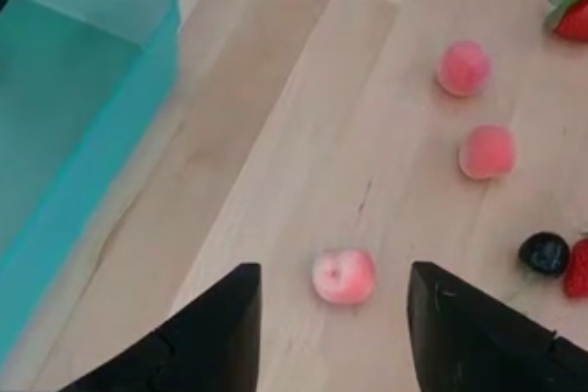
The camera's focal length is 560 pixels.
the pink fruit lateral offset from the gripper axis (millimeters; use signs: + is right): +22
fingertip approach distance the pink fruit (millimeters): 164
